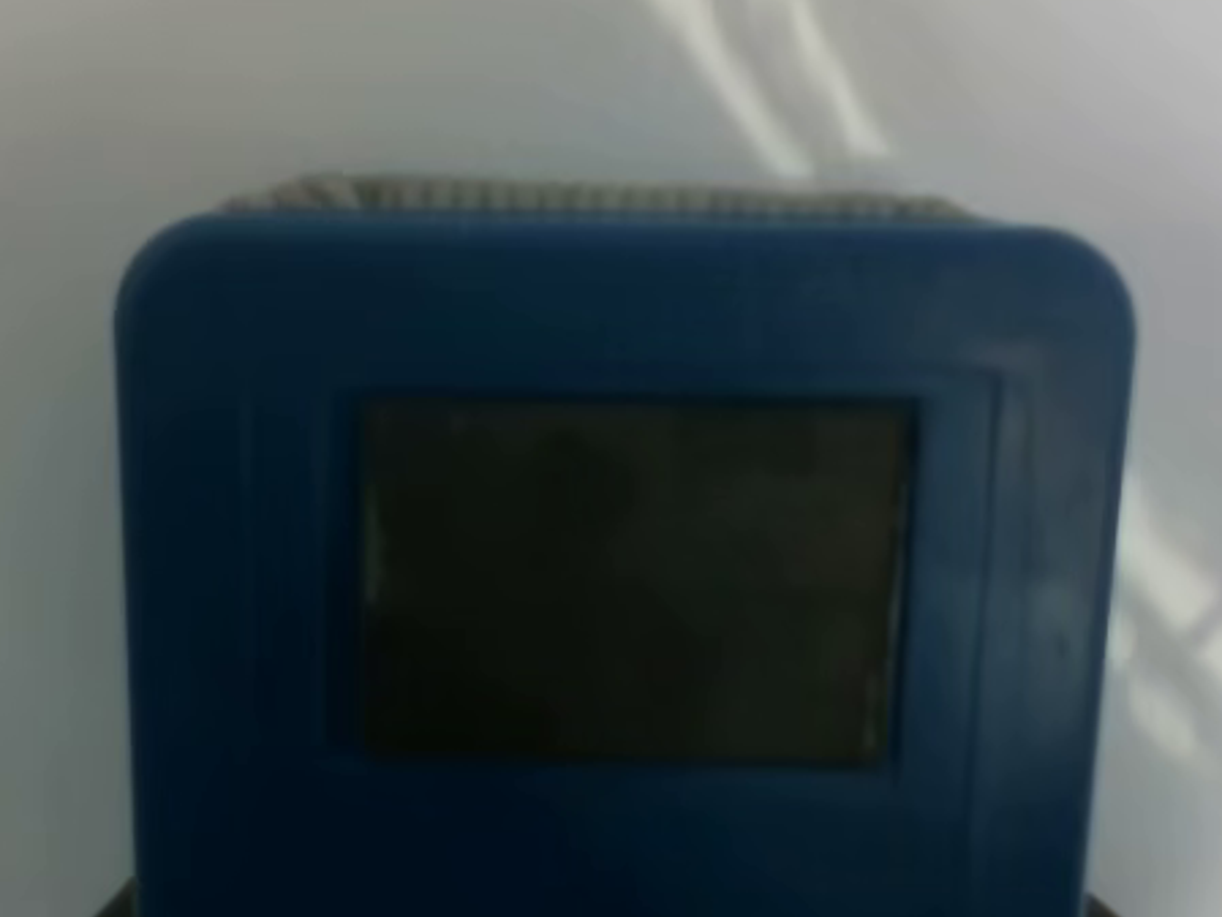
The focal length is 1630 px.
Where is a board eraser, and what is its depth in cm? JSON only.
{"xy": [624, 725], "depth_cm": 9.3}
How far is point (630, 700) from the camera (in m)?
0.092
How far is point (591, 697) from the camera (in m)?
0.092
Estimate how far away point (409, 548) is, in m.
0.091
